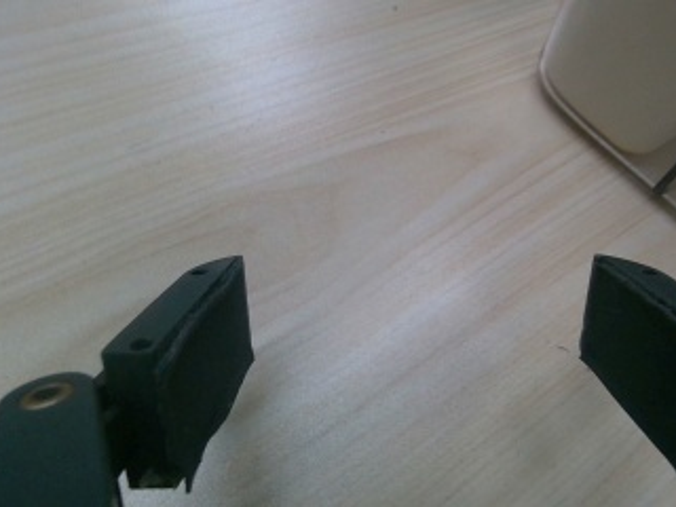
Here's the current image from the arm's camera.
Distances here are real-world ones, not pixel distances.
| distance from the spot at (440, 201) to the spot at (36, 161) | 0.132 meters |
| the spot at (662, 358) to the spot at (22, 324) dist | 0.146 meters |
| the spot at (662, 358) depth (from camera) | 0.070 meters |
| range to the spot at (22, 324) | 0.126 meters |
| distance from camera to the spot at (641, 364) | 0.076 meters |
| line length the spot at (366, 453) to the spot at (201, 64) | 0.154 meters |
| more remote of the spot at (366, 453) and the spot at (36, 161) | the spot at (36, 161) |
